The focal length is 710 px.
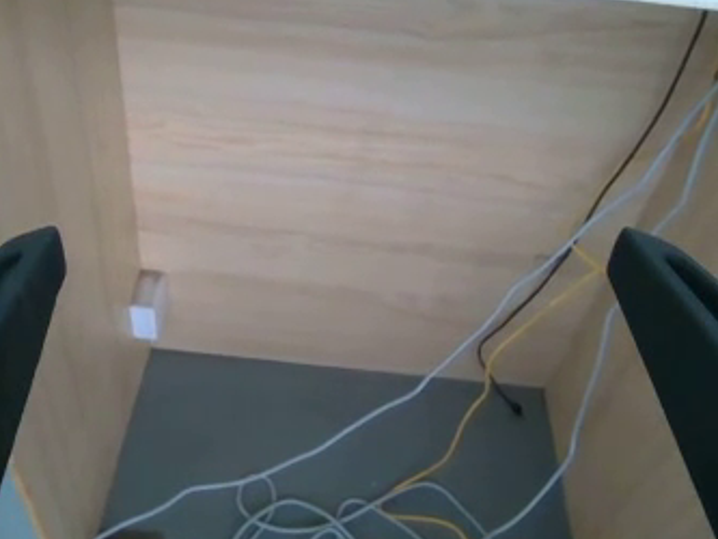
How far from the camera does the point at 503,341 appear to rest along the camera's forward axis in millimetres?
1298

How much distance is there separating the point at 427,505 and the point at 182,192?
65.0 centimetres

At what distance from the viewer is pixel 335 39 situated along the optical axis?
0.91 metres

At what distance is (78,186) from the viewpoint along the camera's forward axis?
2.645ft

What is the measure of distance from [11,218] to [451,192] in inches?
25.15

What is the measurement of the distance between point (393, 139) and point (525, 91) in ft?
0.60

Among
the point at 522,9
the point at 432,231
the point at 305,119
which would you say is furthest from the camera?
the point at 432,231

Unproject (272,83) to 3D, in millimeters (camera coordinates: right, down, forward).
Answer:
(-116, -245, 945)

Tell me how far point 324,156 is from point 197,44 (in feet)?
0.78

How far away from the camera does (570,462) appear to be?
124.9 centimetres

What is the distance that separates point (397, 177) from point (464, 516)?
1.879 ft

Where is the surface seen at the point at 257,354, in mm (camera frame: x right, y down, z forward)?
(-196, 164, 1348)

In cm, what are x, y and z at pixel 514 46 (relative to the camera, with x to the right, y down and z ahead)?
(18.9, -27.6, 91.9)

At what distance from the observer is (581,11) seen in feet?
2.94

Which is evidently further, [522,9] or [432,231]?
[432,231]

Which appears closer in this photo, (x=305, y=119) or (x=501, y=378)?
(x=305, y=119)

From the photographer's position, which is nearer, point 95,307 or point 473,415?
point 95,307

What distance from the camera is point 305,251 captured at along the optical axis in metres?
1.16

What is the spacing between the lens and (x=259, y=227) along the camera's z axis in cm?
112.6

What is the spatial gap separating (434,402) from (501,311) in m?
0.22

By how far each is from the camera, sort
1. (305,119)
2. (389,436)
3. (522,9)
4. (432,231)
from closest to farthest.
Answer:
(522,9)
(305,119)
(432,231)
(389,436)

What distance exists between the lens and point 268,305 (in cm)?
125.2

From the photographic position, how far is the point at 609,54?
3.044ft
